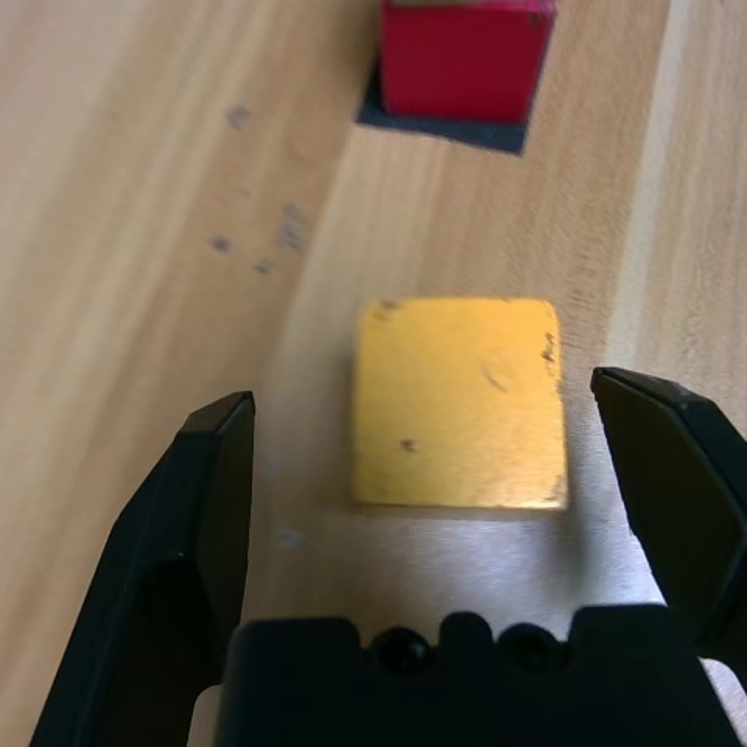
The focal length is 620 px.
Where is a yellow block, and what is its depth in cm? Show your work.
Pixel: (458, 402)
Edge pixels: (459, 298), (459, 508)
Size in the image = 508 - 298 = 210 px
Actual size ≈ 4.1 cm
Depth = focal length · actual size / size in the image = 620 · 4.1 / 210 = 12.1 cm
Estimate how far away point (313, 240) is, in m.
0.17
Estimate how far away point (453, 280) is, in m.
0.16
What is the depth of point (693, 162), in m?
0.17
